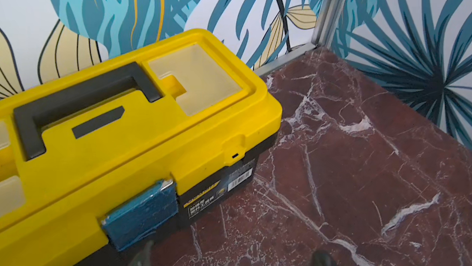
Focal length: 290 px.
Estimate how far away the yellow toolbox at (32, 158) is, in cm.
26.9
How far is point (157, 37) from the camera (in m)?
0.444
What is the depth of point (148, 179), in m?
0.258
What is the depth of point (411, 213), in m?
0.425
